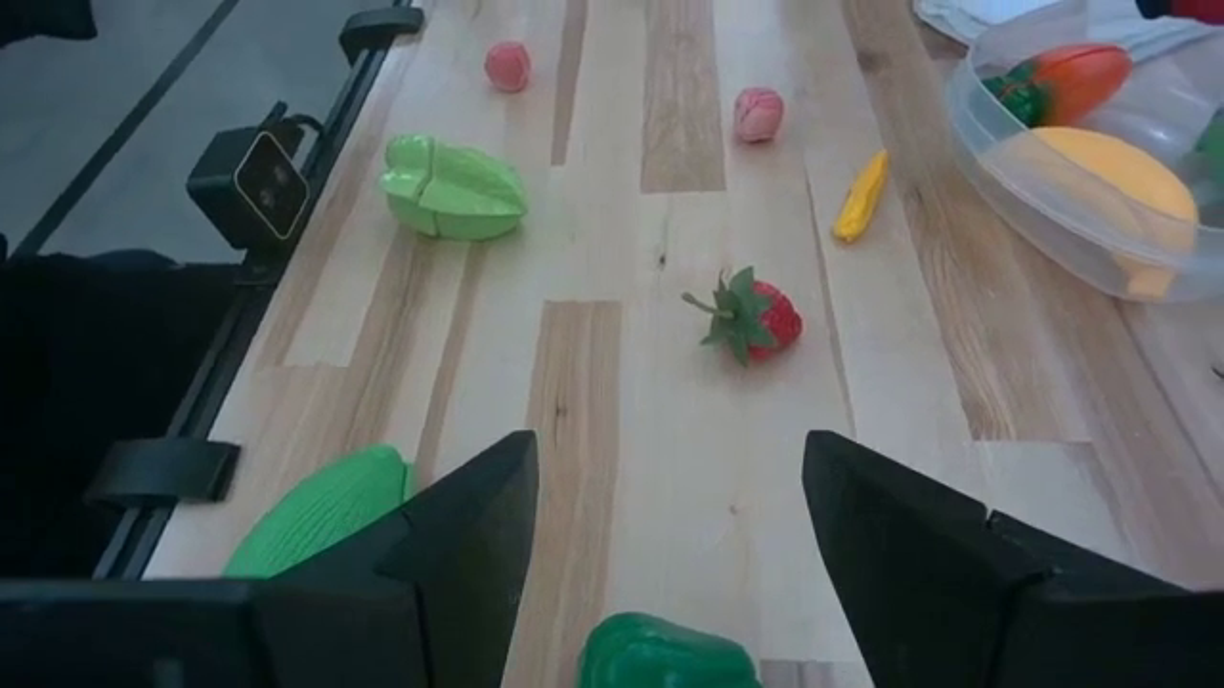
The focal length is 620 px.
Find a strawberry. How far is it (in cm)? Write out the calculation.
Location: (754, 323)
Edges: (709, 334), (784, 296)
Apparent span = sqrt((784 - 709)^2 + (334 - 296)^2) = 84 px
Real span: about 3.6 cm
Depth = focal length * real span / apparent span = 620 * 3.6 / 84 = 26.6 cm
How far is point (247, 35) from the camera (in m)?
2.233
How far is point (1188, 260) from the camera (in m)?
0.227
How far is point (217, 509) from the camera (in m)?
0.249
